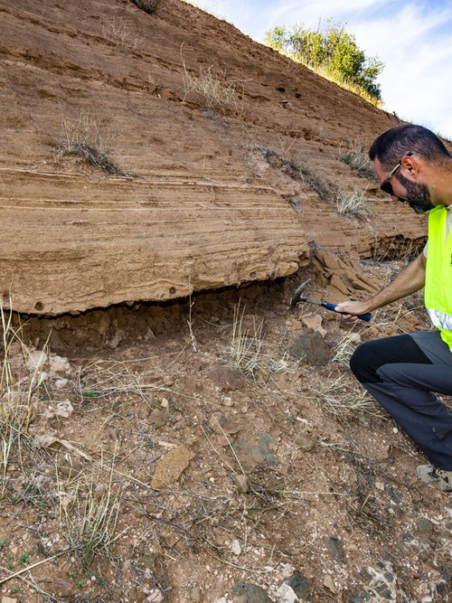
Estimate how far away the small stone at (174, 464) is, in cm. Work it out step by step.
Opposite edges: (185, 446), (154, 488)
Physical size: about 24.4 cm
Size in the image = sqrt((185 - 154)^2 + (488 - 446)^2) = 52 px
Focal length: about 460 px
Distance = focal length * physical size / size in the image = 460 * 24.4 / 52 = 215.8 cm
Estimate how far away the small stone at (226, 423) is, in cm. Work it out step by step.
Opposite edges: (210, 417), (237, 432)
Physical size: about 16.9 cm
Size in the image = sqrt((237 - 210)^2 + (432 - 417)^2) = 31 px
Distance = focal length * physical size / size in the image = 460 * 16.9 / 31 = 250.8 cm
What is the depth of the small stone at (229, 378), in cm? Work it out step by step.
Opposite edges: (208, 369), (245, 385)
Physical size: about 24.1 cm
Size in the image = sqrt((245 - 208)^2 + (385 - 369)^2) = 40 px
Distance = focal length * physical size / size in the image = 460 * 24.1 / 40 = 277.1 cm
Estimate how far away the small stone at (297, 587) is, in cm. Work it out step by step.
Opposite edges: (289, 577), (308, 599)
Physical size: about 12.0 cm
Size in the image = sqrt((308 - 289)^2 + (599 - 577)^2) = 29 px
Distance = focal length * physical size / size in the image = 460 * 12.0 / 29 = 190.3 cm
